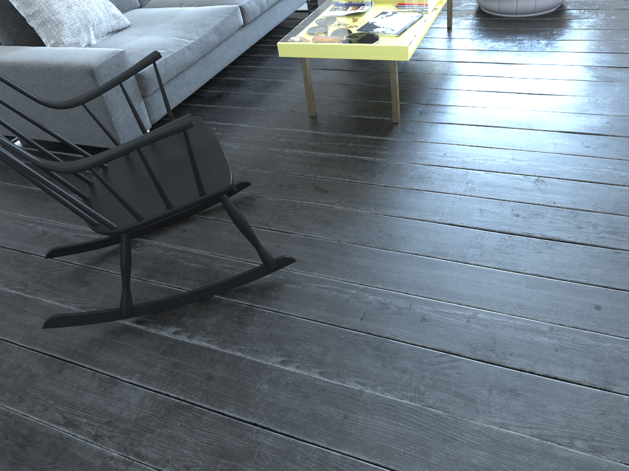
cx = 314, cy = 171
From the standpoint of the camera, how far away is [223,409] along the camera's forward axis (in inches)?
54.2

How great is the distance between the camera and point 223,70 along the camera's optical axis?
3325mm

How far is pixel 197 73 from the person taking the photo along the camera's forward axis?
9.50 feet

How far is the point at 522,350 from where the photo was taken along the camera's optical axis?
1.41 m

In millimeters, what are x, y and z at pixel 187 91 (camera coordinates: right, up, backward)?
(-667, 420, -2830)

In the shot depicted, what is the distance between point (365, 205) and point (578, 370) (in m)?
0.89

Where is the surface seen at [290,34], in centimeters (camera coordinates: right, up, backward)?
(-50, 292, -1150)

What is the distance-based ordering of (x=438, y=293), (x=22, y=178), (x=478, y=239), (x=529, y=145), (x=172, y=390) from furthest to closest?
(x=22, y=178) > (x=529, y=145) > (x=478, y=239) > (x=438, y=293) > (x=172, y=390)

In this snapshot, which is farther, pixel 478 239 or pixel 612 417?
pixel 478 239

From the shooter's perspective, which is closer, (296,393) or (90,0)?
(296,393)

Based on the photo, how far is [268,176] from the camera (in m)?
2.26

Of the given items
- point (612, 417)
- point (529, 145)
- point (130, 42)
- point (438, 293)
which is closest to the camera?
point (612, 417)

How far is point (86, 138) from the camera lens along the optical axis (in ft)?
8.22

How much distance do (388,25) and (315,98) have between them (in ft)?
24.7

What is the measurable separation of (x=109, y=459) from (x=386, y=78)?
2188 millimetres

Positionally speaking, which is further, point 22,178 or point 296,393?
point 22,178

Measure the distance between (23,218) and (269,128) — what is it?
1.13m

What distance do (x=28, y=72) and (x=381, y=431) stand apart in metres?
2.10

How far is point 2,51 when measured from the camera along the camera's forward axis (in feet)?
8.42

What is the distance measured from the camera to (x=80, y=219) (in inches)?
85.9

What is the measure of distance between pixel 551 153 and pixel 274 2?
6.86 feet

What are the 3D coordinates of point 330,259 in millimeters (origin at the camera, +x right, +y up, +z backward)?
(54, -292, -1791)

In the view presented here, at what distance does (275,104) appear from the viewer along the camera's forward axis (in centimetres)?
282
